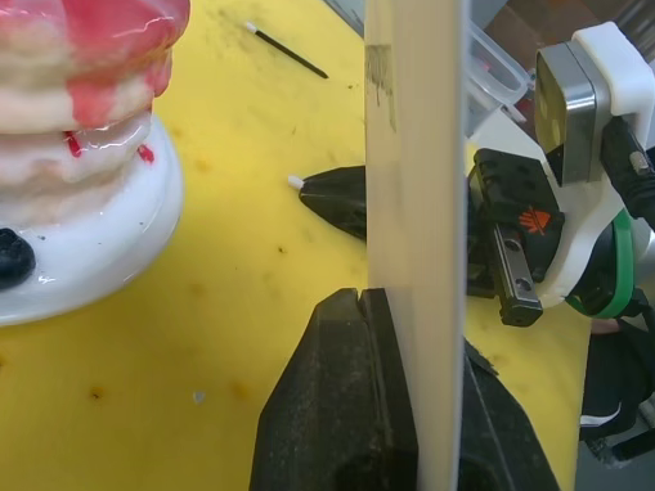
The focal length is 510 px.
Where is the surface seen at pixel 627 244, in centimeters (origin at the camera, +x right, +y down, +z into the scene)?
(12.1, 0.0, 20.2)

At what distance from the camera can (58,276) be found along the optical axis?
0.12 m

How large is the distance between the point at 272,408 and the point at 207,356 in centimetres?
7.5

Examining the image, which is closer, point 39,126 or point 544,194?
point 39,126

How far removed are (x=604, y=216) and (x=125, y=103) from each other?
15.9 centimetres

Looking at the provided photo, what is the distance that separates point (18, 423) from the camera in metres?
0.10

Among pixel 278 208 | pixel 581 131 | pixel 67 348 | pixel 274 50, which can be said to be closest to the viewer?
pixel 67 348

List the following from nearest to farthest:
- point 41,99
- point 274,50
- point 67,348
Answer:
point 41,99
point 67,348
point 274,50

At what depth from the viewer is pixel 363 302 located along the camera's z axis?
0.272 ft

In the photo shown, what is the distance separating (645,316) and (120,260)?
8.88 inches

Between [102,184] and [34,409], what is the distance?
0.06 meters

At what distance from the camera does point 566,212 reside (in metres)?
0.19

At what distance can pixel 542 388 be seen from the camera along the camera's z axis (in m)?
0.21

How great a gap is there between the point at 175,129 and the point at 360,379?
152 millimetres

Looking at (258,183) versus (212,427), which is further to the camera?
(258,183)

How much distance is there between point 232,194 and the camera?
0.603 ft

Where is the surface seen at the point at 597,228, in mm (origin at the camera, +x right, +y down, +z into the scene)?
(99, -6, 184)

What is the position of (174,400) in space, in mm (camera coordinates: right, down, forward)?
(-37, 38, 122)

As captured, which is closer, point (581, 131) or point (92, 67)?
point (92, 67)

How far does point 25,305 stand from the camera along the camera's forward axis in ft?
0.35

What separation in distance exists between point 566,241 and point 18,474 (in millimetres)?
185

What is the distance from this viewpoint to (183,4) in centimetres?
11.9

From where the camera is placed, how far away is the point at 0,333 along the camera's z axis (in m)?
0.11
